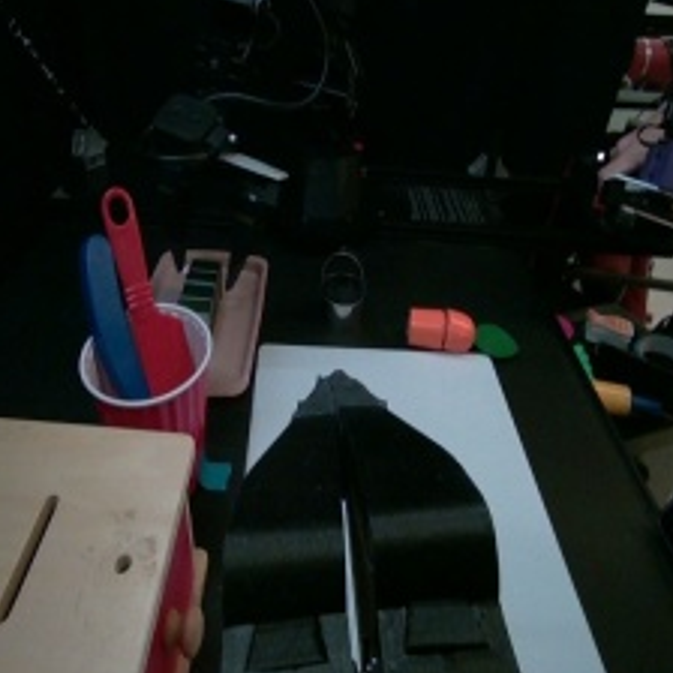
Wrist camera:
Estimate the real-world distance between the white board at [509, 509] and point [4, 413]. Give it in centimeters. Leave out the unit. 52.1
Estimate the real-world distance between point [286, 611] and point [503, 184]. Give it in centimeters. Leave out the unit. 92.6
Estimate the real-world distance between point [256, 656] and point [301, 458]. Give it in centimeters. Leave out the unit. 3.4
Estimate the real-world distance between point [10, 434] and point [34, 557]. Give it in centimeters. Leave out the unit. 7.8
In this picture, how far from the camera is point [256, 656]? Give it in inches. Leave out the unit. 2.9
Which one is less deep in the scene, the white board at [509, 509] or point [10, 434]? point [10, 434]
